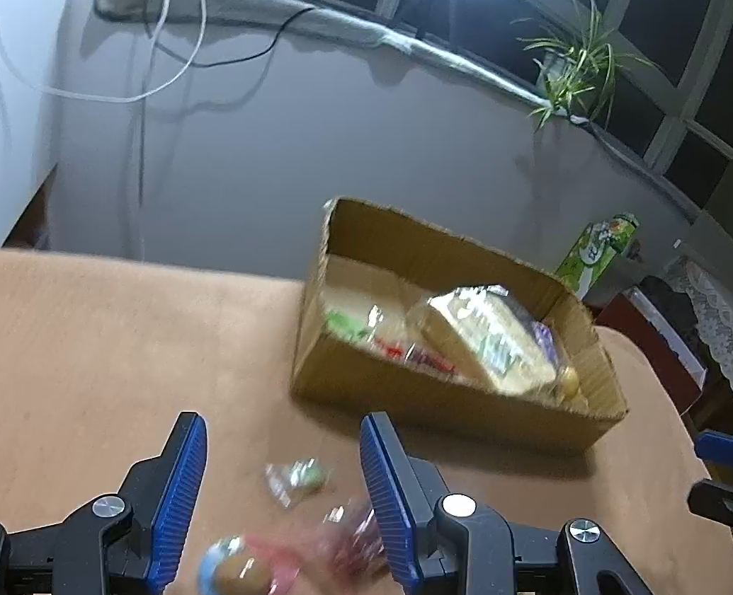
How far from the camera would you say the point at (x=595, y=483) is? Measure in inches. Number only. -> 12.4
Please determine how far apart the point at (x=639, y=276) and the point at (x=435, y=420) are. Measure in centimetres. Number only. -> 98.4
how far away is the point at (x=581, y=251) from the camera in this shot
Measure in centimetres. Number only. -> 98.0
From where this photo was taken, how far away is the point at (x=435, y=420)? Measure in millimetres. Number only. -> 272
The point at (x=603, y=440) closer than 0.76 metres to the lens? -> yes
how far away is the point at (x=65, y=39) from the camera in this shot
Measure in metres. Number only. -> 0.434
